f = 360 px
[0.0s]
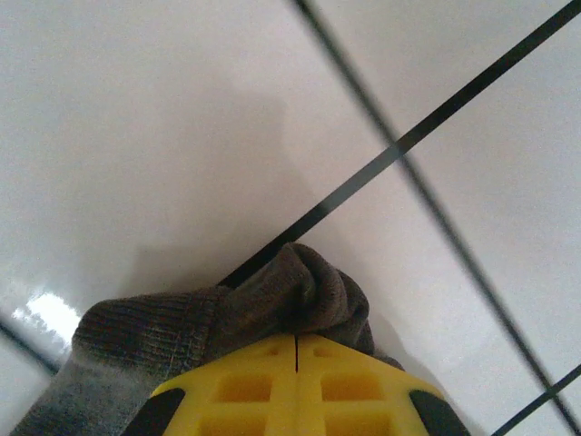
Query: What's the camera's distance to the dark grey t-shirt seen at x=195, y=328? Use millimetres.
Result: About 75 mm
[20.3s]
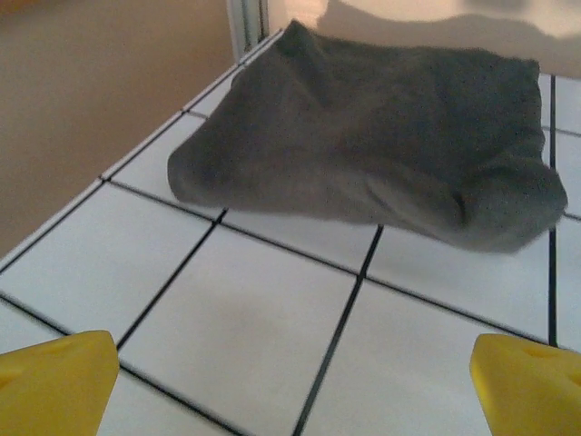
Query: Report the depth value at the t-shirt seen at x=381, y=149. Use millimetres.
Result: About 211 mm
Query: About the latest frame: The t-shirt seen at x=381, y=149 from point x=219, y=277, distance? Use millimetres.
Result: About 121 mm
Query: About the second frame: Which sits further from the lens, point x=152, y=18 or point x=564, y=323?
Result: Point x=152, y=18
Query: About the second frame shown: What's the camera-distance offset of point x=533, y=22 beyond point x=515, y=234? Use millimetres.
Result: About 162 mm
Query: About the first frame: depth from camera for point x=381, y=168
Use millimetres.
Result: About 91 mm
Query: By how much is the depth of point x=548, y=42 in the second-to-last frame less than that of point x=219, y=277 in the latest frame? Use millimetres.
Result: 119 mm
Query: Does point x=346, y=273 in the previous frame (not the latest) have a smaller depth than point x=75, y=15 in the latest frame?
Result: Yes
